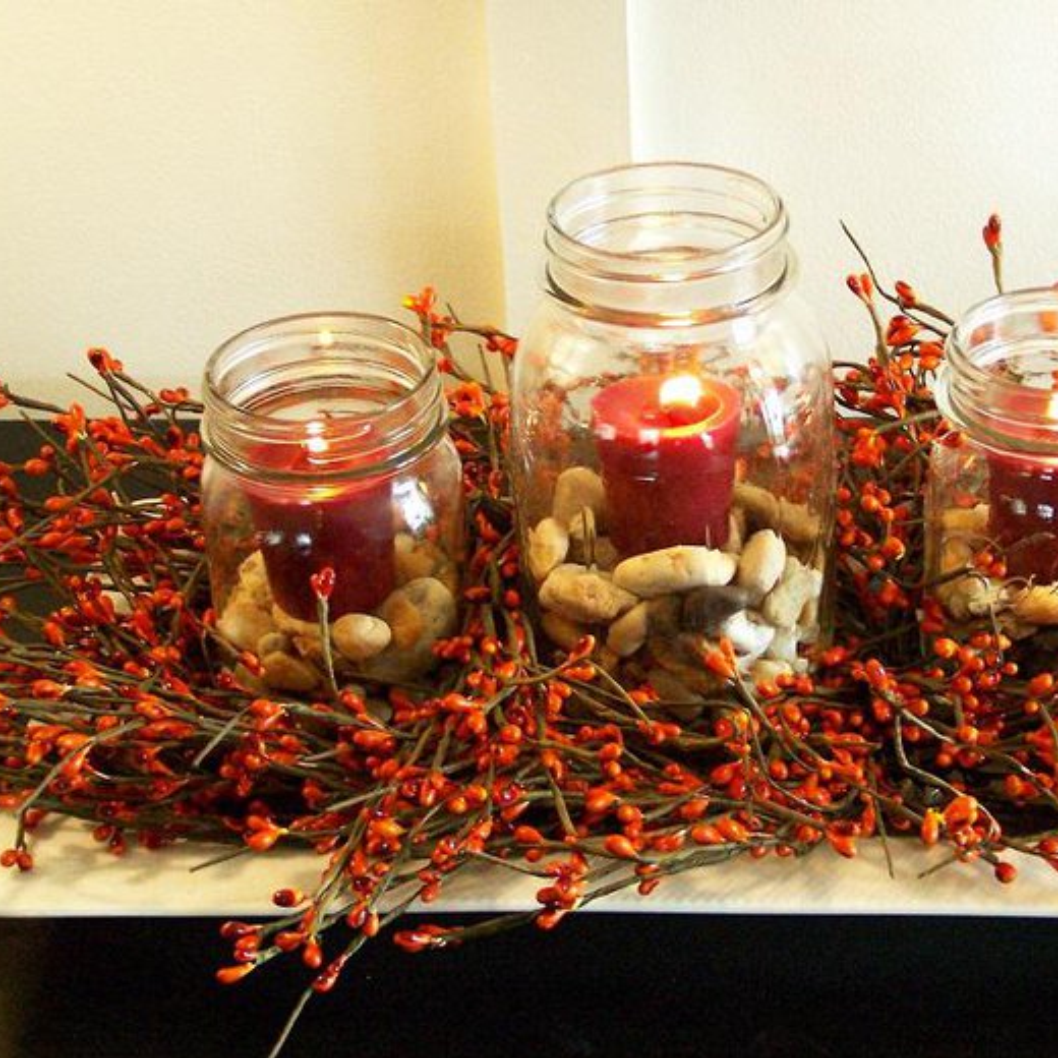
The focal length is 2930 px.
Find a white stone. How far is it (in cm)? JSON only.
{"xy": [674, 570], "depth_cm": 87.0}
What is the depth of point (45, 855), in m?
0.878
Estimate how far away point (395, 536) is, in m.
0.894
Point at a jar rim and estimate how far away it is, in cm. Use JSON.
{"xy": [1030, 401], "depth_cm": 87.2}
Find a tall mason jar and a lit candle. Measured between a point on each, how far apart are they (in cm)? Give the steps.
Tall mason jar: pixel (674, 428), depth ≈ 87.0 cm
Lit candle: pixel (324, 519), depth ≈ 87.5 cm
Gap across the image ≈ 10.8 cm
Depth gap = 87.5 - 87.0 = 0.5 cm
Total distance = sqrt(gap across the image^2 + depth gap^2) = sqrt(10.8^2 + 0.5^2) = 10.8 cm
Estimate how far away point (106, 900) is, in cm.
86.2
